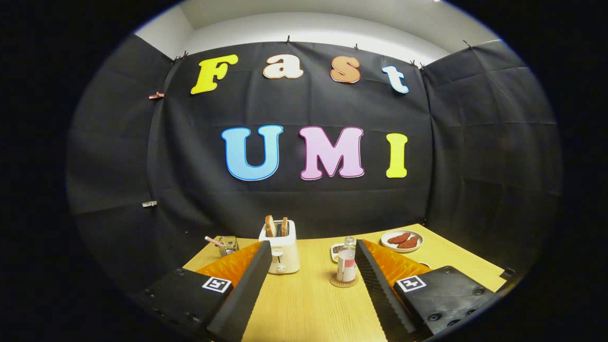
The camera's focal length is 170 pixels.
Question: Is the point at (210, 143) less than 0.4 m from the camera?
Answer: No

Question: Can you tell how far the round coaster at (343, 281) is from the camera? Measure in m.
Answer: That's 0.407 m.

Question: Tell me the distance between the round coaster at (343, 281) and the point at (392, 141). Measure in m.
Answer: Approximately 0.898 m.

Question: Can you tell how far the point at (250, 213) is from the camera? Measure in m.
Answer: I'd estimate 0.826 m.

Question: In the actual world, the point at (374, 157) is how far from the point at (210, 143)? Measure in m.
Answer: About 0.897 m apart.

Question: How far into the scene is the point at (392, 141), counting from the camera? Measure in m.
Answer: 0.931 m, roughly.

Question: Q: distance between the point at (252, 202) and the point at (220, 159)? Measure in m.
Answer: Around 0.301 m, point to point.

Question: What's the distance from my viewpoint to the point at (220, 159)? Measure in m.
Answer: It's 0.803 m away.

